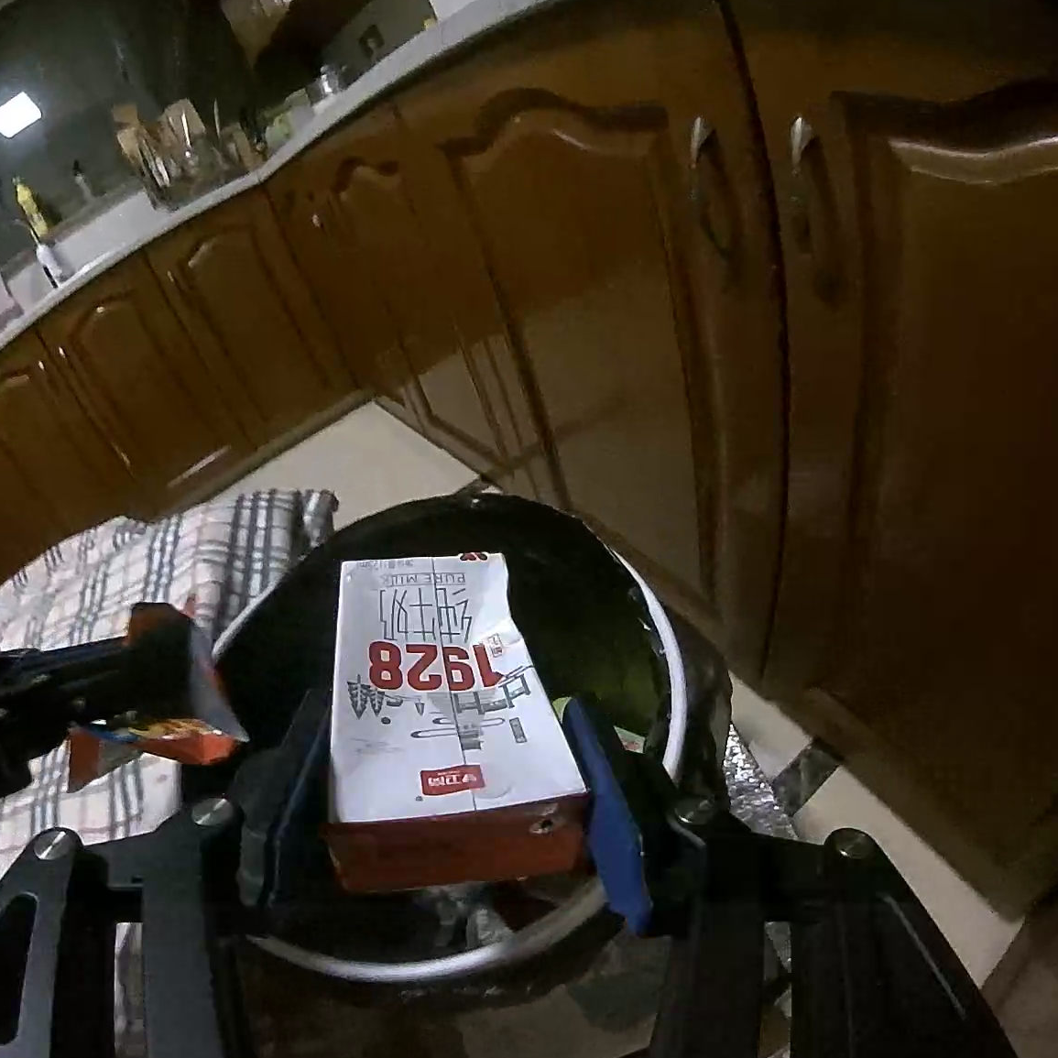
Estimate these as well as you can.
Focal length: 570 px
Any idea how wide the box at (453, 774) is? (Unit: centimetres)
4.5
